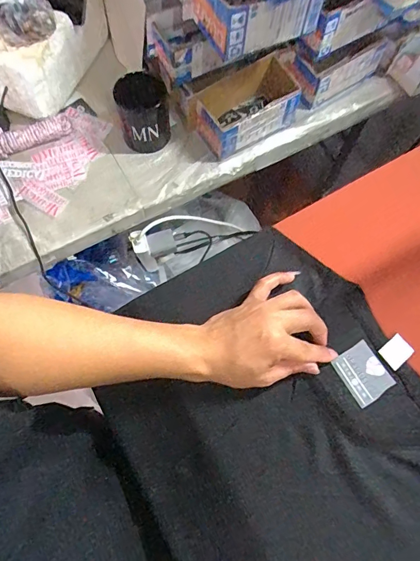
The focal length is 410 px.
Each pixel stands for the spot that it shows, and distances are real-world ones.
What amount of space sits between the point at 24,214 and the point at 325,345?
20.08 inches

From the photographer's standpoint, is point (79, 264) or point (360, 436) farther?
point (79, 264)

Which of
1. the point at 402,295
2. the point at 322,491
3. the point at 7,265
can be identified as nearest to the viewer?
the point at 322,491

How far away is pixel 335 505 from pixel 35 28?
73.1 centimetres

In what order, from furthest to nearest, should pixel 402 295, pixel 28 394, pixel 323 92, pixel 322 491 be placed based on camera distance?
pixel 323 92 → pixel 402 295 → pixel 322 491 → pixel 28 394

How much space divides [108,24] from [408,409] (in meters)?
0.783

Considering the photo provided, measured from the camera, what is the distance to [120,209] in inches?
25.95

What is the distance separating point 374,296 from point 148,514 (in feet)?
1.104

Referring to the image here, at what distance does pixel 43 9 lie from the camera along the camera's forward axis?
1.956ft

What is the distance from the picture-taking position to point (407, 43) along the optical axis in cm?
72.5

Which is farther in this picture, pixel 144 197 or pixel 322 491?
pixel 144 197

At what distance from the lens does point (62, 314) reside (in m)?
0.357

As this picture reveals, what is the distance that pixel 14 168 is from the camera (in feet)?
2.271

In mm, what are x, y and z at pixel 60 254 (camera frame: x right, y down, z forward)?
(-239, -42, 650)

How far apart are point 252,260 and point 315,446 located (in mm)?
212

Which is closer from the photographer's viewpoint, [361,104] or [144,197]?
[144,197]

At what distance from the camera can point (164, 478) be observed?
0.408 meters

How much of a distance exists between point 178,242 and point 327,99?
37.3cm

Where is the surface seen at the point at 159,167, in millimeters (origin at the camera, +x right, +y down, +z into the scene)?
(-85, -191, 689)

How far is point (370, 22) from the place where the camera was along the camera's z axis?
25.60 inches

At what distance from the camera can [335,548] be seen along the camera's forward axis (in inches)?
15.36

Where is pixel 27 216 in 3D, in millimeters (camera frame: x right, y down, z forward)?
(-295, -103, 658)

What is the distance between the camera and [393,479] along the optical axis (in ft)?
1.310
